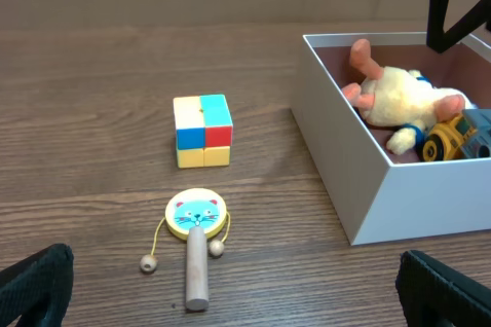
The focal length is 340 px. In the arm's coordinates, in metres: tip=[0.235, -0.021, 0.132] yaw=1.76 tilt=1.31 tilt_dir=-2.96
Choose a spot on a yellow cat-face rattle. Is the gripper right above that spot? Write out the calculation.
Yellow cat-face rattle: pixel (196, 218)
Going straight down, the gripper lands: below the picture
Offset right in the picture ≈ -0.025 m
Offset up in the picture ≈ 0.111 m
Picture right, in the arm's axes = (cos(yaw), sin(yaw)) = (cos(1.76), sin(1.76)) = (-0.188, 0.982)
Picture up, in the arm's axes = (-sin(yaw), cos(yaw)) = (-0.982, -0.188)
Move = offset right × picture right + offset up × picture up = -0.025 × (-0.188, 0.982) + 0.111 × (-0.982, -0.188) = (-0.104, -0.045) m
Target = tip + move = (0.235, -0.021) + (-0.104, -0.045) = (0.131, -0.066) m
Distance to move = √((-0.104)² + (-0.045)²) = 0.113 m
Lined up (within 0.02 m)? 0.113 ≥ 0.02, so no
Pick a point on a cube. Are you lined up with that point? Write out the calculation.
Cube: pixel (202, 117)
Going straight down, the gripper lands: below the picture
Offset right in the picture ≈ -0.026 m
Offset up in the picture ≈ 0.189 m
Picture right, in the arm's axes = (cos(yaw), sin(yaw)) = (cos(1.76), sin(1.76)) = (-0.188, 0.982)
Picture up, in the arm's axes = (-sin(yaw), cos(yaw)) = (-0.982, -0.188)
Move = offset right × picture right + offset up × picture up = -0.026 × (-0.188, 0.982) + 0.189 × (-0.982, -0.188) = (-0.181, -0.061) m
Target = tip + move = (0.235, -0.021) + (-0.181, -0.061) = (0.054, -0.082) m
Distance to move = √((-0.181)² + (-0.061)²) = 0.191 m
Lined up (within 0.02 m)? 0.191 ≥ 0.02, so no
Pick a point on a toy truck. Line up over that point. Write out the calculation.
Toy truck: pixel (484, 135)
Going straight down, the gripper lands: below the picture
Offset right in the picture ≈ 0.207 m
Offset up in the picture ≈ 0.161 m
Picture right, in the arm's axes = (cos(yaw), sin(yaw)) = (cos(1.76), sin(1.76)) = (-0.188, 0.982)
Picture up, in the arm's axes = (-sin(yaw), cos(yaw)) = (-0.982, -0.188)
Move = offset right × picture right + offset up × picture up = 0.207 × (-0.188, 0.982) + 0.161 × (-0.982, -0.188) = (-0.197, 0.173) m
Target = tip + move = (0.235, -0.021) + (-0.197, 0.173) = (0.038, 0.152) m
Distance to move = √((-0.197)² + 0.173²) = 0.262 m
Already lined up (within 0.02 m)? 0.262 ≥ 0.02, so no
